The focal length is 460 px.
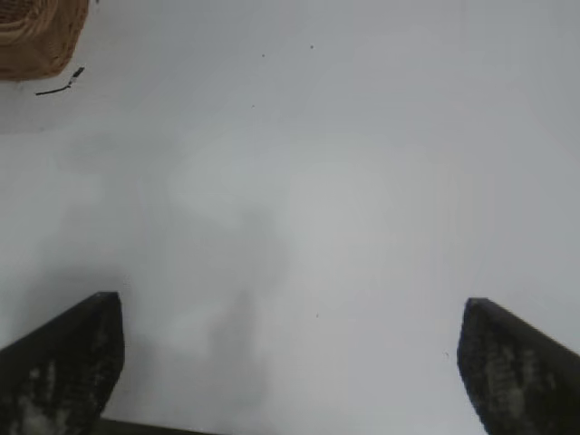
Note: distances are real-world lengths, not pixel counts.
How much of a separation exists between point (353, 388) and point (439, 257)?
0.376ft

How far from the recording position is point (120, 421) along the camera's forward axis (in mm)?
299

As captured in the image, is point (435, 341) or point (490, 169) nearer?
point (435, 341)

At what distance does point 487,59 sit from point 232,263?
0.988ft

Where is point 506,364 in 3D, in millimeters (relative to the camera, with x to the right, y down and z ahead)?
(46, 34, 100)

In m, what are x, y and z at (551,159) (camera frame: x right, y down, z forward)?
(0.212, -0.039, 0.384)

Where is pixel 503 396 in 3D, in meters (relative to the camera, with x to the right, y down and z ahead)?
(0.046, 0.041, 0.102)

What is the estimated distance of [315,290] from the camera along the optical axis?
33.7 centimetres

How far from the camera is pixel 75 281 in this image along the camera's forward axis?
345mm

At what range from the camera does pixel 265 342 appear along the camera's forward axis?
1.049 ft

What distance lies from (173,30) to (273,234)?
24.3cm

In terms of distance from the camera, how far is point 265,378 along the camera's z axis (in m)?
0.31

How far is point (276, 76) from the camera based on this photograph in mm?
432

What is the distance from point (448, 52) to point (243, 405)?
35.5 cm

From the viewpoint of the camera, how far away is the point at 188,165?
39.0 cm

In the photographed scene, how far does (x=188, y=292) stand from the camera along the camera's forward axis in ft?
1.11

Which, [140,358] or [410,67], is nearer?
[140,358]

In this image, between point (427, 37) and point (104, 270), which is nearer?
point (104, 270)

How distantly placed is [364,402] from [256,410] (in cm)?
7.0

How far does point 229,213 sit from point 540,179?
0.820 feet

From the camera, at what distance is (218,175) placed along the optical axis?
38.5 centimetres
